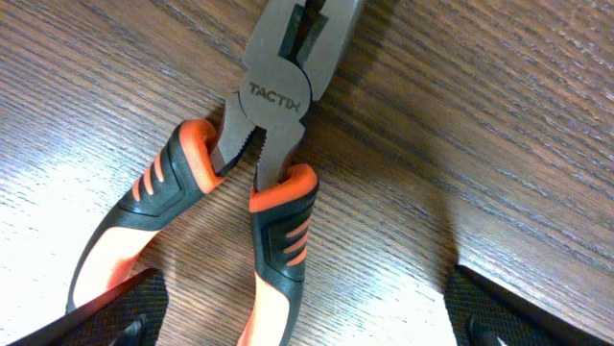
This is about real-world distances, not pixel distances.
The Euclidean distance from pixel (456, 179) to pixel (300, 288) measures 0.05m.
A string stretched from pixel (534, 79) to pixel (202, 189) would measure 0.09m.
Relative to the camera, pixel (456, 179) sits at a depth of 0.09m.
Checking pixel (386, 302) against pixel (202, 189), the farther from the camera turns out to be pixel (386, 302).
